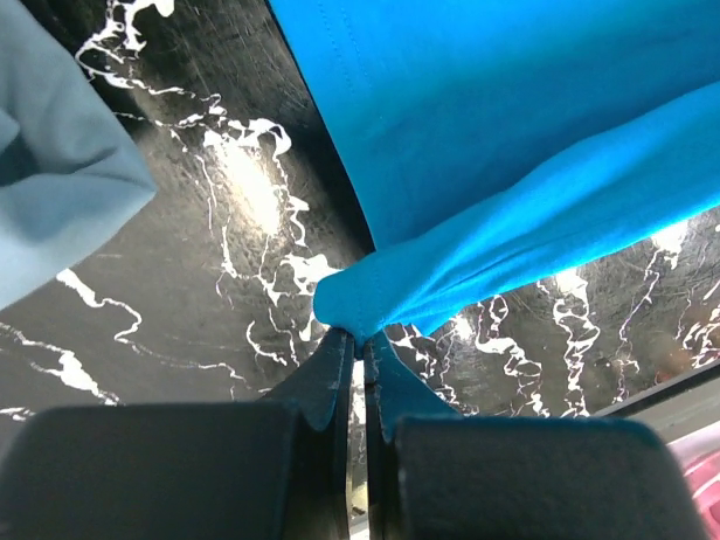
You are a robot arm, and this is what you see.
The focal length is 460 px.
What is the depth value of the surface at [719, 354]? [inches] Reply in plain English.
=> The estimated depth of the surface at [719, 354] from the camera is 16.2 inches.
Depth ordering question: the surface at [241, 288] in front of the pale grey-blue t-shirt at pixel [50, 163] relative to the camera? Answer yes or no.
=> No
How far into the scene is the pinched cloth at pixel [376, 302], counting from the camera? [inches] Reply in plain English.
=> The pinched cloth at pixel [376, 302] appears at a camera distance of 5.5 inches.
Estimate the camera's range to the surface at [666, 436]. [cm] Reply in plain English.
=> Looking through the camera, the surface at [666, 436] is about 50.5 centimeters away.
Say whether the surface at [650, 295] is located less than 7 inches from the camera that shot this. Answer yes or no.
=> No
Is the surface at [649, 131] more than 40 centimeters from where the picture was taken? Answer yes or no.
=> No
